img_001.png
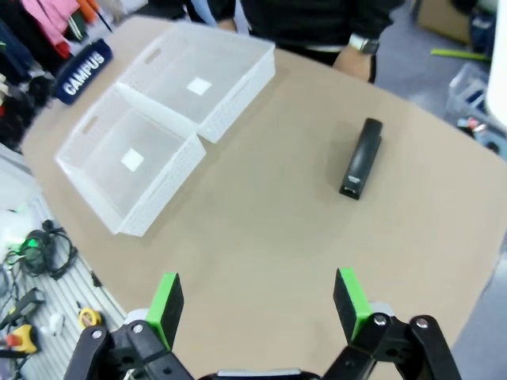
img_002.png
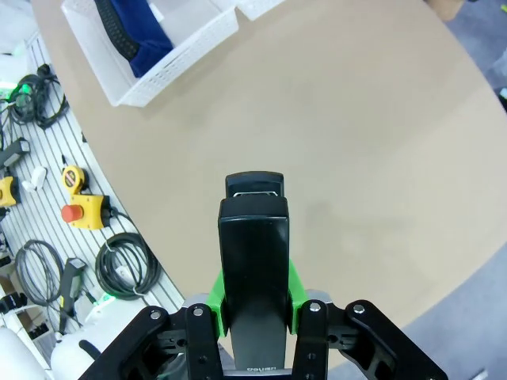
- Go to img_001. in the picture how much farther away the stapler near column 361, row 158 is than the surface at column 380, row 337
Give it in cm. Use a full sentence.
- How much farther the stapler near column 361, row 158 is than the surface at column 380, row 337 from the camera: 29.6 cm.
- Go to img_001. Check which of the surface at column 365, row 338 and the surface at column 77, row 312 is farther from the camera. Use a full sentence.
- From the camera's viewpoint, the farther of the surface at column 365, row 338 and the surface at column 77, row 312 is the surface at column 77, row 312.
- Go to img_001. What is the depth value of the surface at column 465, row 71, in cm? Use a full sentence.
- The distance between the lens and the surface at column 465, row 71 is 125.9 cm.
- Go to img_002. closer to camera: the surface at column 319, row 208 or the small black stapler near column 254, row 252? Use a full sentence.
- Weighing the surface at column 319, row 208 against the small black stapler near column 254, row 252 for camera distance, the nearer is the small black stapler near column 254, row 252.
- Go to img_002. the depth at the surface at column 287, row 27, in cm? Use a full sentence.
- The distance between the lens and the surface at column 287, row 27 is 37.0 cm.
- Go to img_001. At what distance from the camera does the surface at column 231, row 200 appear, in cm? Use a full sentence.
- The camera sees the surface at column 231, row 200 at a depth of 46.7 cm.
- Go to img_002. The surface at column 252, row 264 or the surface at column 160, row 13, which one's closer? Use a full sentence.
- Checking the surface at column 160, row 13 against the surface at column 252, row 264, the one with less depth is the surface at column 252, row 264.
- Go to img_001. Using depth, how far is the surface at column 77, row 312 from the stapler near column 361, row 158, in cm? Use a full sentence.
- The vector from the surface at column 77, row 312 to the stapler near column 361, row 158 has a length of 74.8 cm.
